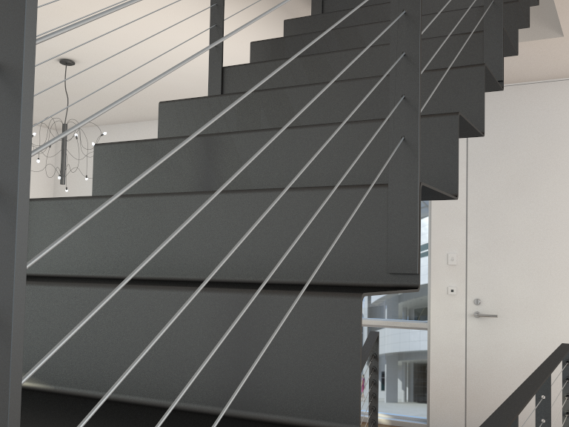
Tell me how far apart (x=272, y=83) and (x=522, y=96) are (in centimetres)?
254

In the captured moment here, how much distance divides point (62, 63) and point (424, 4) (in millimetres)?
2352

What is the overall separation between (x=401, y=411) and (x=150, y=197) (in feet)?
11.5

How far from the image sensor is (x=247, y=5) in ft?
9.81

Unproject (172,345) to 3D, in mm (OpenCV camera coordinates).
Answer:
(-154, 183, 911)

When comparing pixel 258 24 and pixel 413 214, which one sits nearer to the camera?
pixel 413 214

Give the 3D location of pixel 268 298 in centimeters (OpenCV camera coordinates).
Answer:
(-2, 11, 85)

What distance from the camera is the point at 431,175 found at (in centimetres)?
126

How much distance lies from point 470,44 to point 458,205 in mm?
2538

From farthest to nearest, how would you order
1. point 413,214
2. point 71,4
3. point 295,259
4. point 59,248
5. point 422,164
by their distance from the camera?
1. point 71,4
2. point 59,248
3. point 422,164
4. point 295,259
5. point 413,214

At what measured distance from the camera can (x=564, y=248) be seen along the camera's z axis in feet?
12.6

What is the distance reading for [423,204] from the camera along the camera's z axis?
4.35 meters

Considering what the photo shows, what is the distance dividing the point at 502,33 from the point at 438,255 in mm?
2649

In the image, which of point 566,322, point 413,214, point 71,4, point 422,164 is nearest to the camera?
point 413,214

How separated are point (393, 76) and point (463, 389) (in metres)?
3.43

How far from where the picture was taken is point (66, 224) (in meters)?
1.36

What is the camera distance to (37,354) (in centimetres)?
103

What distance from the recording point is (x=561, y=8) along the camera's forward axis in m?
2.90

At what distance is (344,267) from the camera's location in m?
1.06

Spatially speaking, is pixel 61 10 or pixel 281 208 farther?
pixel 61 10

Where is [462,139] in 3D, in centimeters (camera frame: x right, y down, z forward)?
(114, -47, 419)

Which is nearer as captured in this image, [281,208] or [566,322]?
[281,208]

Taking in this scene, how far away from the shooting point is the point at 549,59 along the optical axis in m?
3.60
